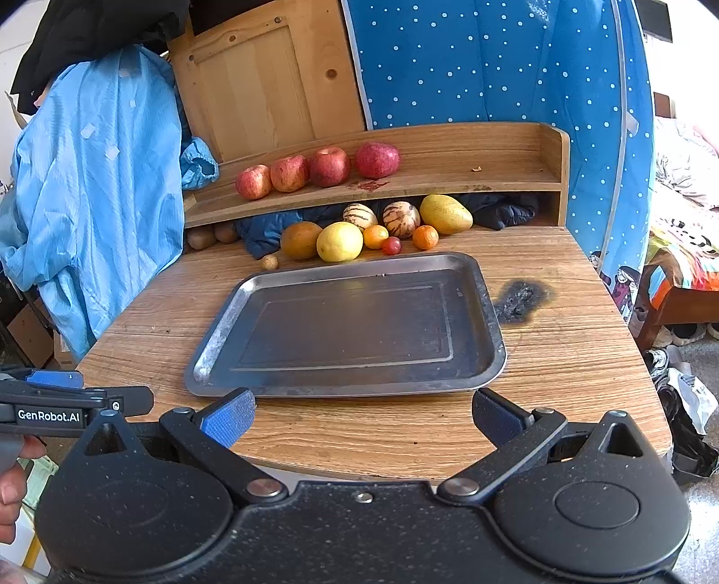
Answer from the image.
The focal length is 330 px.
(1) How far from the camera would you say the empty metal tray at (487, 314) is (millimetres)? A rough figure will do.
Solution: The empty metal tray at (487, 314) sits about 294 millimeters away.
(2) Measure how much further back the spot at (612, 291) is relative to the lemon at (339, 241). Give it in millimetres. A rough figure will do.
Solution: Roughly 110 millimeters.
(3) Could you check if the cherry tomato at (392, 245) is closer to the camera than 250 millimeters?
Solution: No.
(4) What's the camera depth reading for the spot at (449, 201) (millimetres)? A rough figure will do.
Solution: It's about 424 millimeters away.
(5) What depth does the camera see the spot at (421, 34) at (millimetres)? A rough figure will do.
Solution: That's 368 millimeters.
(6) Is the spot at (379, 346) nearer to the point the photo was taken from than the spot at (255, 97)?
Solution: Yes.
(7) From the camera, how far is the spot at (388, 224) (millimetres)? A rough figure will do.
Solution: 450 millimeters from the camera.
